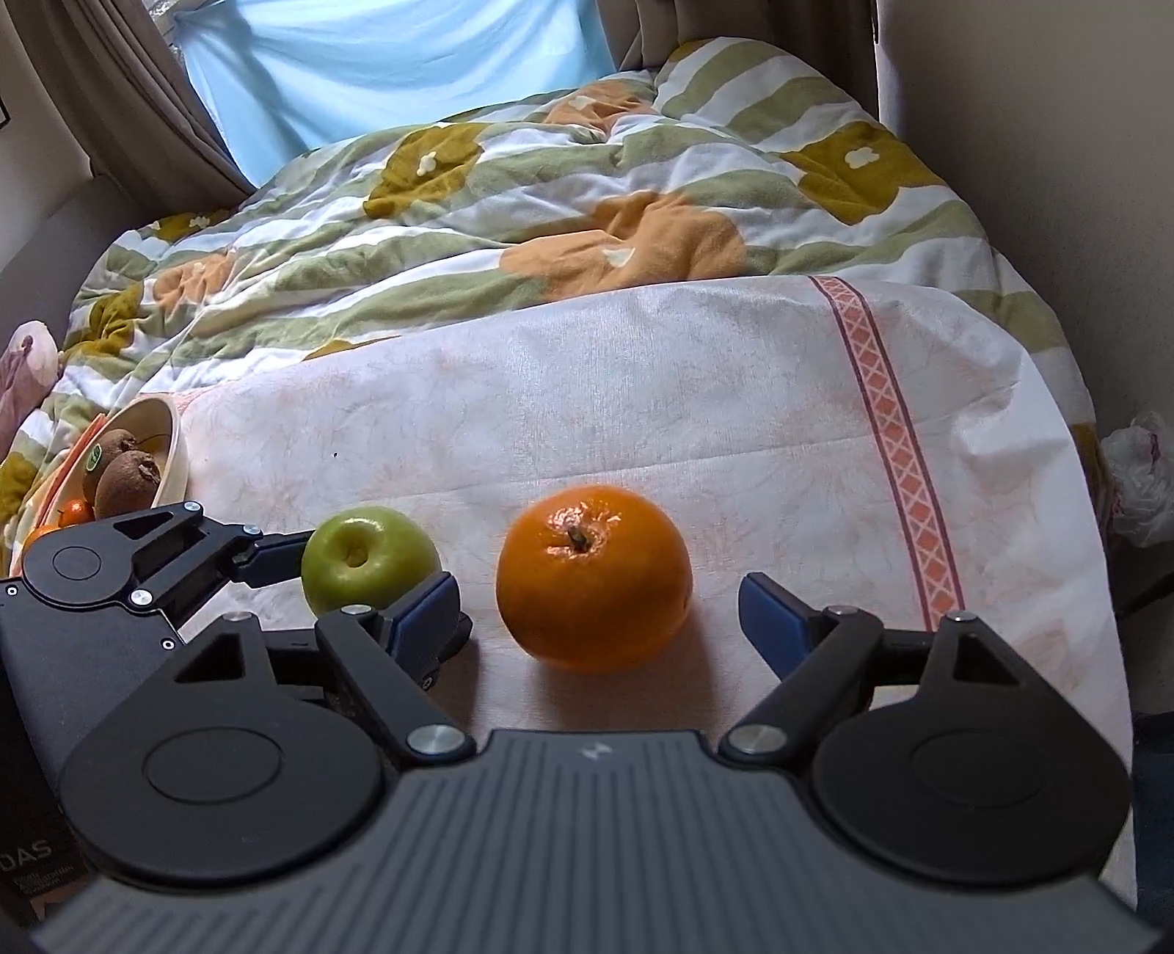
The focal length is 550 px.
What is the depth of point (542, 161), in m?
0.690
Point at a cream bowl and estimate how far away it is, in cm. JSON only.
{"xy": [175, 448], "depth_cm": 25.7}
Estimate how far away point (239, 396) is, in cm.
32.5
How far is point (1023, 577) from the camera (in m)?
0.140
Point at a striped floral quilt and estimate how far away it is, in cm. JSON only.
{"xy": [587, 183], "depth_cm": 66.9}
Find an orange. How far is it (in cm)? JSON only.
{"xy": [594, 580], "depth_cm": 14.8}
